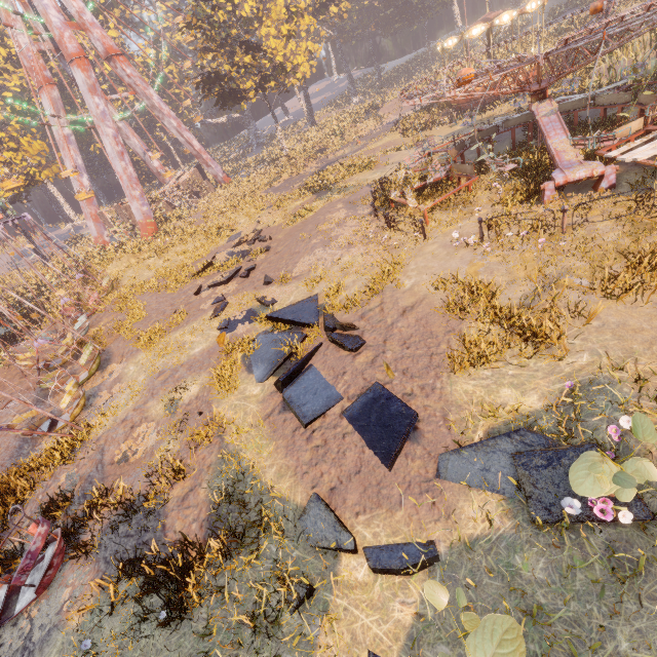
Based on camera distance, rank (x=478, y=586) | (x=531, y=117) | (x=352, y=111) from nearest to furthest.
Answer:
(x=478, y=586) → (x=531, y=117) → (x=352, y=111)

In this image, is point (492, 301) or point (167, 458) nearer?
point (492, 301)

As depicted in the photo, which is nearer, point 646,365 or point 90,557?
point 646,365

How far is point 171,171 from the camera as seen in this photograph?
135 ft

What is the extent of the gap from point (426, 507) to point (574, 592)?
1.84m

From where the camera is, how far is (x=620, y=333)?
228 inches

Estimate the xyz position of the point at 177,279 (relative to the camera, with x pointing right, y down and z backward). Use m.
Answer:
(-8.74, -2.81, -18.95)

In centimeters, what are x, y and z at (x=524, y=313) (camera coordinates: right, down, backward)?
(415, -32, -698)

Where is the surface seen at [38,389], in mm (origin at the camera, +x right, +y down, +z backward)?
(-12366, 2605, -14008)

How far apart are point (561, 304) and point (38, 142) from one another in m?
48.6

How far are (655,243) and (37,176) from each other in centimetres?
5147

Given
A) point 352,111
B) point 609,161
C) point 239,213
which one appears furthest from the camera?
point 352,111

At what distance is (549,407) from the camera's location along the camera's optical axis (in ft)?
18.1

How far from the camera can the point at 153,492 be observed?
7.05 meters

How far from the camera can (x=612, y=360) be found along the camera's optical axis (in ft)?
17.6

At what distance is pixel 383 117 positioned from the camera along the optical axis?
1736 inches

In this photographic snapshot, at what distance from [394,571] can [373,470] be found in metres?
1.54

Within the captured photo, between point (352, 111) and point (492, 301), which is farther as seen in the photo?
point (352, 111)

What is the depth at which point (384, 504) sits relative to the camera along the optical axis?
5.26 metres

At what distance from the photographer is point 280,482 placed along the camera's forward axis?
6.24 m

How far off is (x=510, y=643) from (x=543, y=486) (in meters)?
2.59

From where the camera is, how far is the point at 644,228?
7730 millimetres

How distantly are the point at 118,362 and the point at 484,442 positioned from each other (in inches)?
571
